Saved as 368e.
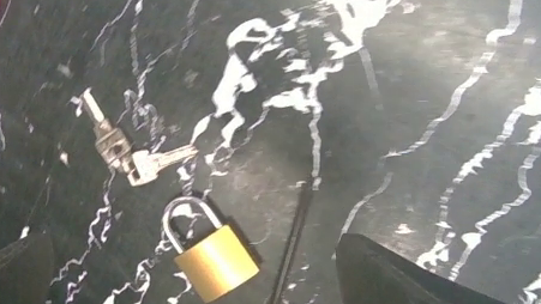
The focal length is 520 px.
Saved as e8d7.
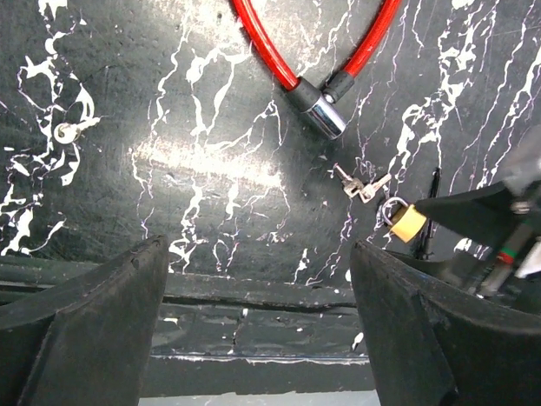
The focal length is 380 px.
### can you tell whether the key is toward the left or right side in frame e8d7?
right

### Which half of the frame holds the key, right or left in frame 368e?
left

